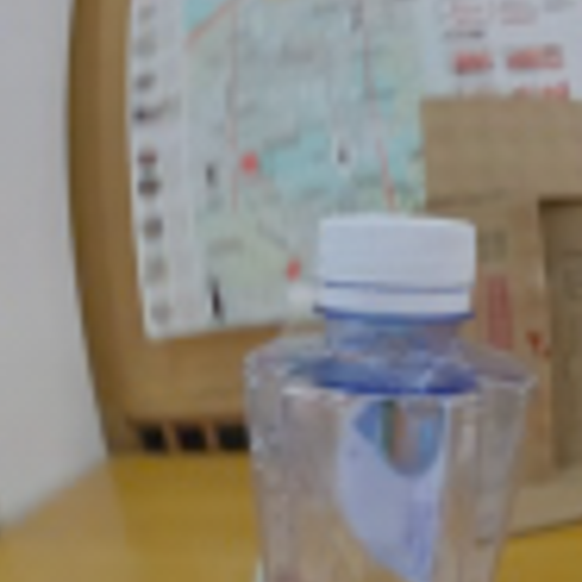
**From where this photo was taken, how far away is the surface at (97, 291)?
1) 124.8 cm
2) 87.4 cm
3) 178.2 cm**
2)

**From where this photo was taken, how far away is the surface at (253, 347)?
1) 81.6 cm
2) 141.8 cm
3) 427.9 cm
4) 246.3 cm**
1)

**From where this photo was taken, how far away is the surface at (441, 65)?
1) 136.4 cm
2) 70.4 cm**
2)

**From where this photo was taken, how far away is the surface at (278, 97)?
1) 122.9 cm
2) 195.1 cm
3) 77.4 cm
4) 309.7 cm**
3)

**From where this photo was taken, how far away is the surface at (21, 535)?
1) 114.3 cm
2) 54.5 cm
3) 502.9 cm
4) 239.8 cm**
2)

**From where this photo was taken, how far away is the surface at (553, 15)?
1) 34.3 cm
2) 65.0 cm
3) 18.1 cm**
2)

